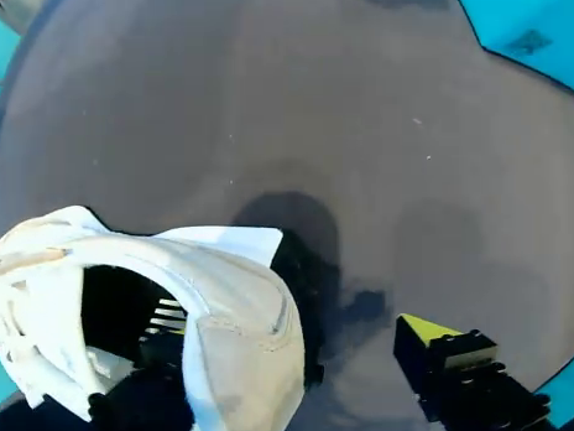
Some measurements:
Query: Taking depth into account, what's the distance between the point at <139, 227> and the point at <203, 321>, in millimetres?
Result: 123 mm
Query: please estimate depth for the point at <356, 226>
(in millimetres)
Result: 158 mm
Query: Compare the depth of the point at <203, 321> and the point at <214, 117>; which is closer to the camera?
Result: the point at <203, 321>
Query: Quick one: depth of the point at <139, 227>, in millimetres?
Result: 158 mm
